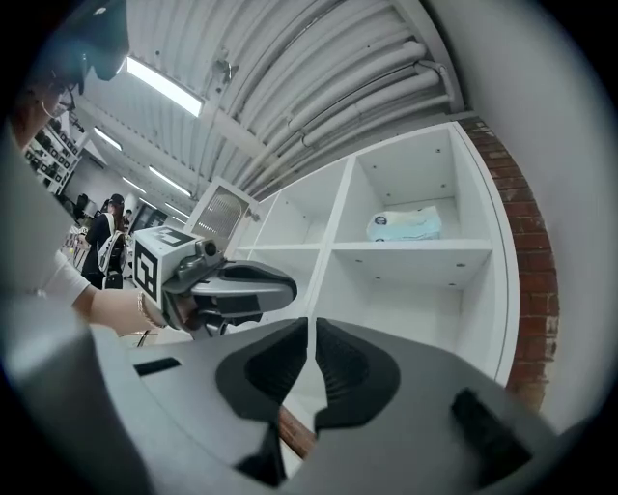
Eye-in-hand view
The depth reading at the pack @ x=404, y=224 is 0.233 m.
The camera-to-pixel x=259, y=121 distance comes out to 1.271 m.
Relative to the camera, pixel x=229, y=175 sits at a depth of 2.381 m.
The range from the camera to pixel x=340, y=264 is 0.308 m.
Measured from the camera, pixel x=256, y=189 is 1.835 m away.
